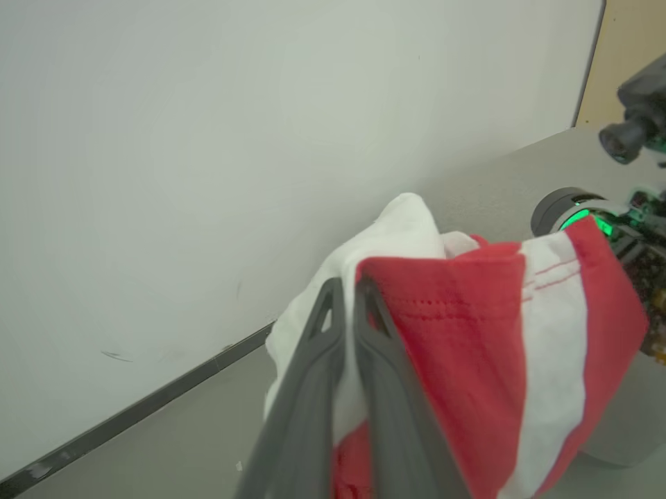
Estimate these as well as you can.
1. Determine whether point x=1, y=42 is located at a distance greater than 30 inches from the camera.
no
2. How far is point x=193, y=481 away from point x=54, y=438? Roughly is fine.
11 inches
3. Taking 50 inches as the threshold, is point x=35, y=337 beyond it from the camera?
no
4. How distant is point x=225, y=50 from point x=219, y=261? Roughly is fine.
15 inches
